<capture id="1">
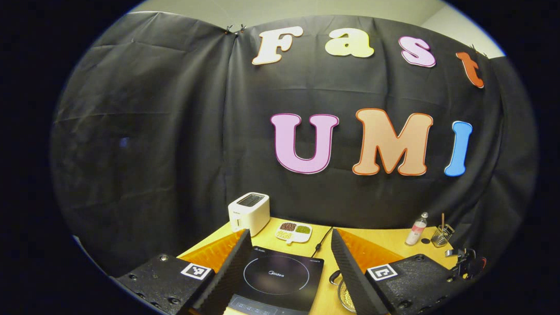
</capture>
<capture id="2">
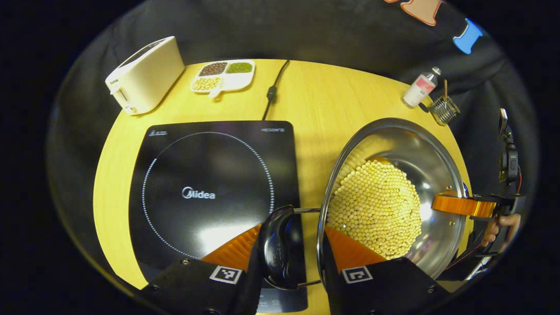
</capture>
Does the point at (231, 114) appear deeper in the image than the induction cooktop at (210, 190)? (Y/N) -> Y
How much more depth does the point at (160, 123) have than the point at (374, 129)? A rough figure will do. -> 14cm
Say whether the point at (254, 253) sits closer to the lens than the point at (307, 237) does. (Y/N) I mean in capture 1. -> Y
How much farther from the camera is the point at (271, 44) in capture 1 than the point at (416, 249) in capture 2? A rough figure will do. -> 57cm
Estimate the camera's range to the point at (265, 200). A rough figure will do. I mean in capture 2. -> 20cm
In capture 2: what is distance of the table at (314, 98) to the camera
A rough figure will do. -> 35cm
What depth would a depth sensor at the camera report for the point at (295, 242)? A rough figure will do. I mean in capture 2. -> 17cm
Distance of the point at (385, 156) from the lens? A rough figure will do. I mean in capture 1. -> 58cm
